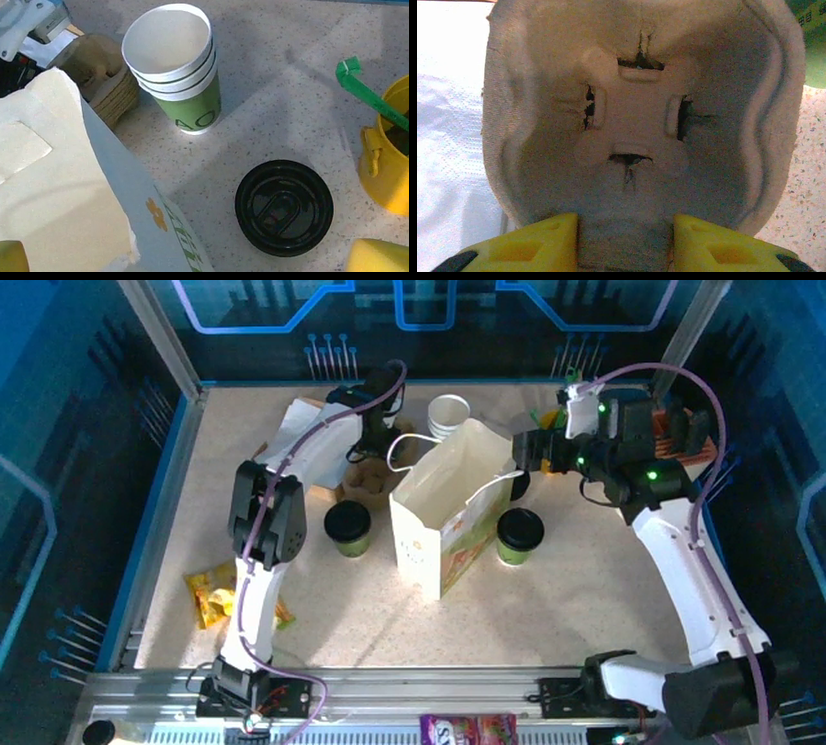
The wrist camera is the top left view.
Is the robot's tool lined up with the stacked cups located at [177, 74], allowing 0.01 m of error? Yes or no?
No.
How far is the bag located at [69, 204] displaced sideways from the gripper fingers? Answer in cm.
8.5 cm to the left.
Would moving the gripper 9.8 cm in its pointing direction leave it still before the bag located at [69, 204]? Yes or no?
Yes.
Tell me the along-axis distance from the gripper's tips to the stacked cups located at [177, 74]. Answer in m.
0.244 m.
